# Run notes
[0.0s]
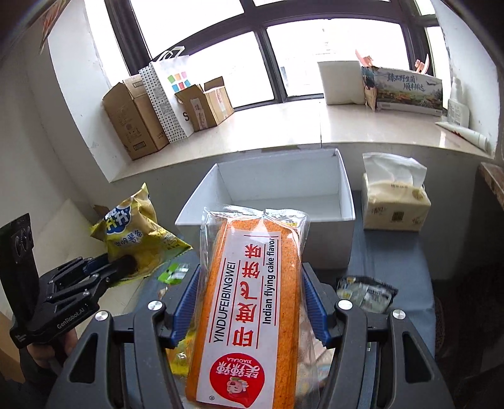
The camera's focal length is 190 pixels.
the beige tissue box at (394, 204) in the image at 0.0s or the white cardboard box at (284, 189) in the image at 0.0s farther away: the white cardboard box
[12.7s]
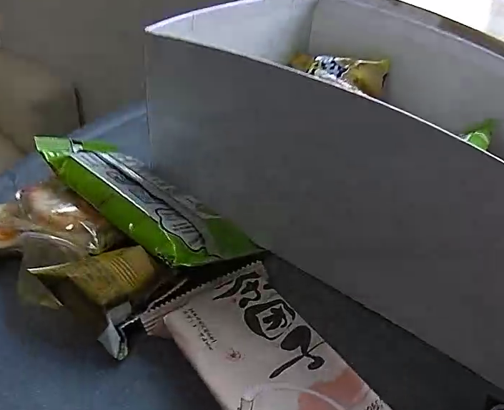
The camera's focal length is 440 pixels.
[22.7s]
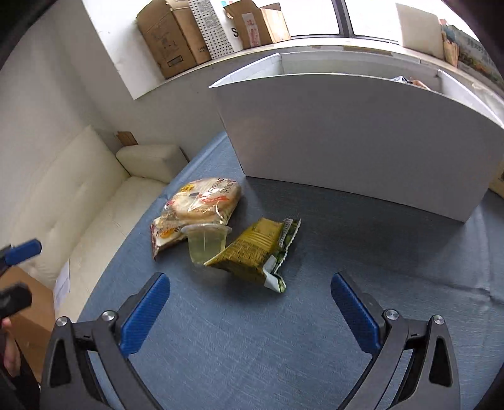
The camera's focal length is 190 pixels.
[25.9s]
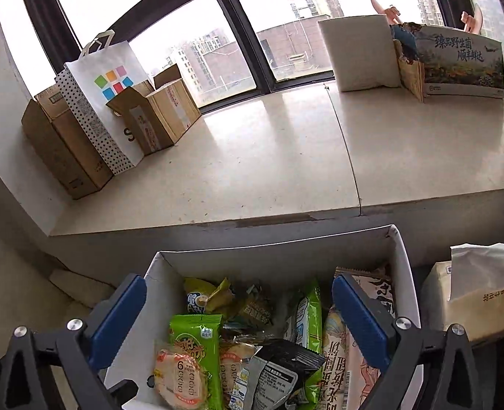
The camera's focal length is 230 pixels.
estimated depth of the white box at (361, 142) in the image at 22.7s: 13 cm
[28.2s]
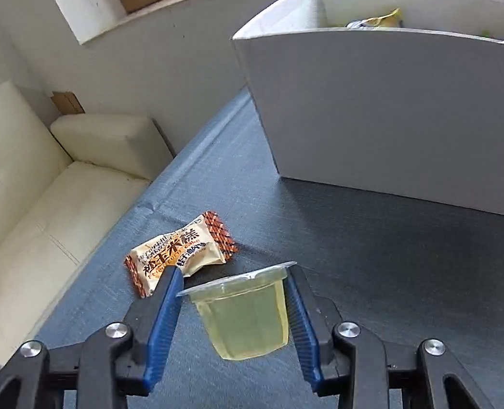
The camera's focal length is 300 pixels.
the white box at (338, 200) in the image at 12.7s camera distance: 22 cm
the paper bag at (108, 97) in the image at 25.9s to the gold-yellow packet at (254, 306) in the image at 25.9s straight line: 67 cm
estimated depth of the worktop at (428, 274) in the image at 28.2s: 15 cm
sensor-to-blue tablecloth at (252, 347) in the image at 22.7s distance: 12 cm
